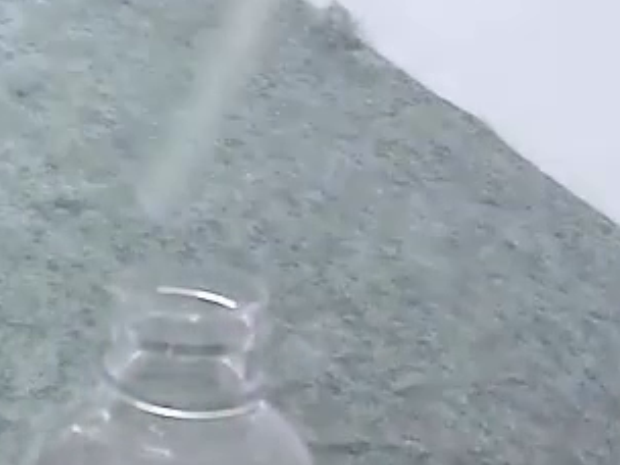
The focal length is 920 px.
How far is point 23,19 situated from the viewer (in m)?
0.417

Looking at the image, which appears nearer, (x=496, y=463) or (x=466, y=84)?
(x=496, y=463)

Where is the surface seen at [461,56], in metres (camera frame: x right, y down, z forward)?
(0.070, -0.082, 0.457)

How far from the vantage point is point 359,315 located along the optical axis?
0.340 meters

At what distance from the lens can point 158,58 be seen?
0.423 meters

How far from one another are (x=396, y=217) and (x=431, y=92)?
103mm

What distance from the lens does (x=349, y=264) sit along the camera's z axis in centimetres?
35.8

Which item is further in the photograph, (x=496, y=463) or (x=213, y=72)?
(x=213, y=72)

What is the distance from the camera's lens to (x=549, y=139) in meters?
0.441

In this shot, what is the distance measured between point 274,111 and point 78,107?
0.087m

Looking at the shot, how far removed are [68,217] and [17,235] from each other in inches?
0.84

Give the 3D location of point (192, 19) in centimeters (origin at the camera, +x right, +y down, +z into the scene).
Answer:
(-5.7, -10.2, 45.3)

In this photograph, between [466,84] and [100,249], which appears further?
[466,84]

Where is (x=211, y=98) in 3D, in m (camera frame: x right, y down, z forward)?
(-0.044, -0.059, 0.411)

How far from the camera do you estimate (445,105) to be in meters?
0.463

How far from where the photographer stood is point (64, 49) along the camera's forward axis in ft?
1.339

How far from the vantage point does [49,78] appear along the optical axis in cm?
39.1

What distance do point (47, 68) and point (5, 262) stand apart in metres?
0.116

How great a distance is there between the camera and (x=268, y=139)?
15.78 inches

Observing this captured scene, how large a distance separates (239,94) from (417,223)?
0.328 ft

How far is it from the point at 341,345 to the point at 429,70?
18.9cm
